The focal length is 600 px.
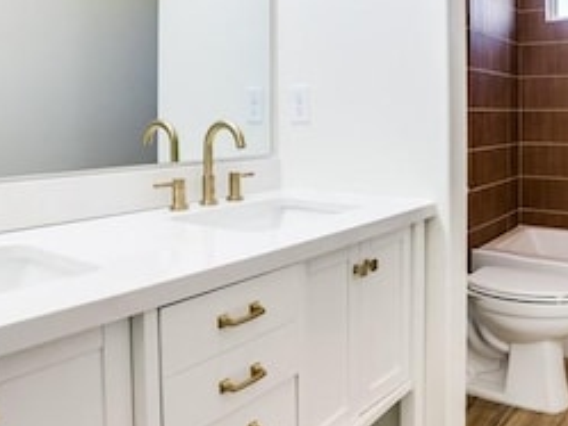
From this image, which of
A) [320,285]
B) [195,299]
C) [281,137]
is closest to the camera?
[195,299]

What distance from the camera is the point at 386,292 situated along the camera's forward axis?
4.96 feet

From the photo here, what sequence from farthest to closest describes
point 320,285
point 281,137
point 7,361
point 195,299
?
1. point 281,137
2. point 320,285
3. point 195,299
4. point 7,361

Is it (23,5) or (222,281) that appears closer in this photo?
(222,281)

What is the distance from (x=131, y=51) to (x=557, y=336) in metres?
1.77

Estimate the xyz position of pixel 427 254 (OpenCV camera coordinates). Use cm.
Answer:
(39, 10, 162)

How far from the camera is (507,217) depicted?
326 cm

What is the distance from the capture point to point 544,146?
10.9ft

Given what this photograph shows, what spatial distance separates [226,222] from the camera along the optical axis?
163 centimetres

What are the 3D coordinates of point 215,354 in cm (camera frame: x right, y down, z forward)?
(-11, 22, 105)

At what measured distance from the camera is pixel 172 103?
65.7 inches

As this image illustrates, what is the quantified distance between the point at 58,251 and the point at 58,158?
354 mm

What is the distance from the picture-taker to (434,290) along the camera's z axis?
1643 millimetres

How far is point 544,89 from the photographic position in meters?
3.26

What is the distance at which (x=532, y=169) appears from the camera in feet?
11.1

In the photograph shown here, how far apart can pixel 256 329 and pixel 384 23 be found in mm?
937

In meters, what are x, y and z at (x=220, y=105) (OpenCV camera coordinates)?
(-0.19, -0.34, 1.81)

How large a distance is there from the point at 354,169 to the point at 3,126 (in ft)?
3.01

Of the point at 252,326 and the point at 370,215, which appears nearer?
the point at 252,326

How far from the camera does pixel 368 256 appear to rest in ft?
4.66

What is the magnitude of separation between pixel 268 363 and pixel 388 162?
0.73 m

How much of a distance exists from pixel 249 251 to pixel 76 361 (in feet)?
1.13

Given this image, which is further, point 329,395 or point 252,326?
point 329,395
